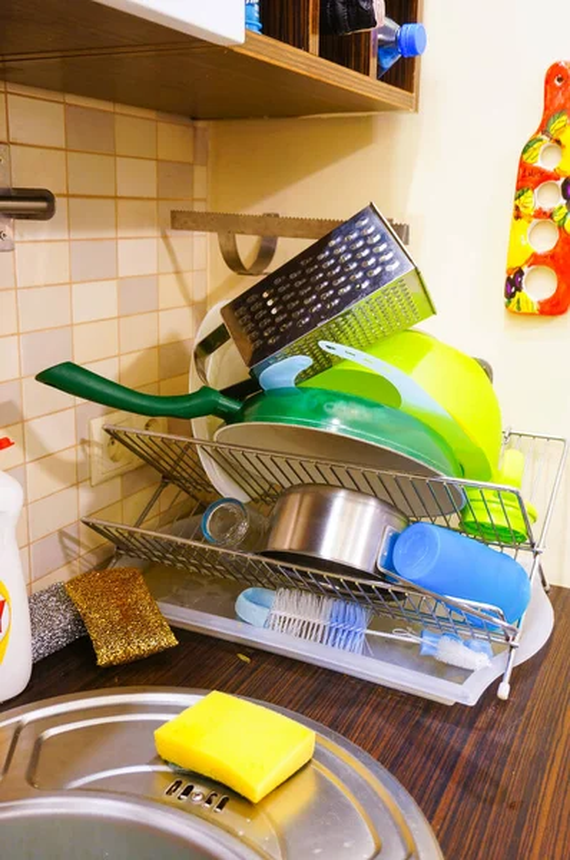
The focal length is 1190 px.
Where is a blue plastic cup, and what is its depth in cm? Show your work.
Pixel: (461, 569)
Edges: (395, 542), (529, 596)
Apparent size = √((529 - 395)² + (596 - 542)²) = 144 px
True size ≈ 12.0 cm
Distance from the camera = focal length · true size / apparent size = 1190 · 12.0 / 144 = 99.2 cm
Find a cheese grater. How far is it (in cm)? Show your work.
Pixel: (325, 298)
Edges: (196, 356), (411, 261)
Apparent size = √((411 - 196)² + (356 - 261)²) = 235 px
True size ≈ 20.2 cm
Distance from the camera = focal length · true size / apparent size = 1190 · 20.2 / 235 = 102.3 cm
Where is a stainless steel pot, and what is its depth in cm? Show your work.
Pixel: (334, 529)
Edges: (272, 522), (397, 536)
Apparent size = √((397 - 272)² + (536 - 522)²) = 126 px
True size ≈ 10.7 cm
Distance from the camera = focal length · true size / apparent size = 1190 · 10.7 / 126 = 101.1 cm
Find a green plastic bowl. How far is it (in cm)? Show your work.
Pixel: (437, 383)
Edges: (340, 361), (501, 432)
Apparent size = √((501 - 340)² + (432 - 361)²) = 176 px
True size ≈ 15.6 cm
Distance from the camera = focal length · true size / apparent size = 1190 · 15.6 / 176 = 105.5 cm
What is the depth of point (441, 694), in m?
1.007
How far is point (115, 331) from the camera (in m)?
1.202
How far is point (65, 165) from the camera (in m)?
1.104
